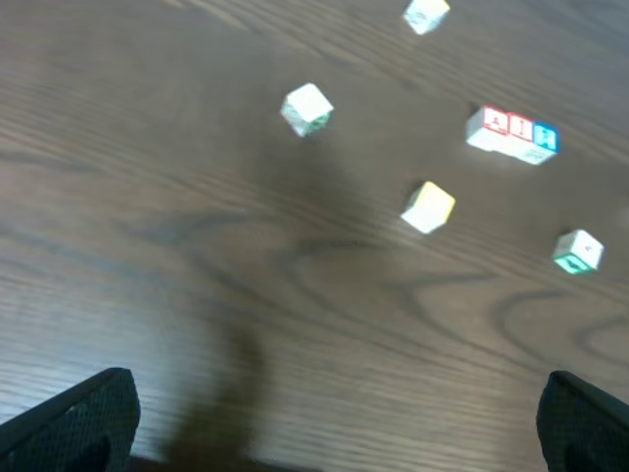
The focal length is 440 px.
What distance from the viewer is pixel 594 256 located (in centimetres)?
42.0

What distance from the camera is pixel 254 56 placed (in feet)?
1.371

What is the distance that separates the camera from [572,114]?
0.514m

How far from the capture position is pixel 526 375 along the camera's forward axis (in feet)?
1.290

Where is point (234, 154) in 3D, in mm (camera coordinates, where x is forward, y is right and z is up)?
(382, -68, 70)

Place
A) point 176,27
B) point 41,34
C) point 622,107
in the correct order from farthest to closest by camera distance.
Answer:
point 622,107, point 176,27, point 41,34

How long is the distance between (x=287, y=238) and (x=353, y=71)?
19.5 centimetres

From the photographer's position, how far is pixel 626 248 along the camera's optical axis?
47.3 centimetres

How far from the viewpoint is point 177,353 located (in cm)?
32.4

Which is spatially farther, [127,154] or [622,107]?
[622,107]

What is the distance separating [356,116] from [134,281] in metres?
0.250

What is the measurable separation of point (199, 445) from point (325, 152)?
0.856 feet

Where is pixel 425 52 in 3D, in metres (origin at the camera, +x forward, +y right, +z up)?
(0.480, 0.123, 0.203)

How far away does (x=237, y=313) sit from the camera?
0.343 m

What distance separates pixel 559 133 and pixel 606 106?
103 millimetres

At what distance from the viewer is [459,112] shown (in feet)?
1.528

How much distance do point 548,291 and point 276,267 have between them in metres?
0.274

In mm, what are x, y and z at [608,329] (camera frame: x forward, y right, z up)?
(432, 301, -96)

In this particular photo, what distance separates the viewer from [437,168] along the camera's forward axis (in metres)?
0.436

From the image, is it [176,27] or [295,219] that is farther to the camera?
[176,27]

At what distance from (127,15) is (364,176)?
255 mm

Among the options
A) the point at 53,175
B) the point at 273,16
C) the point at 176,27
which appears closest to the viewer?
the point at 53,175
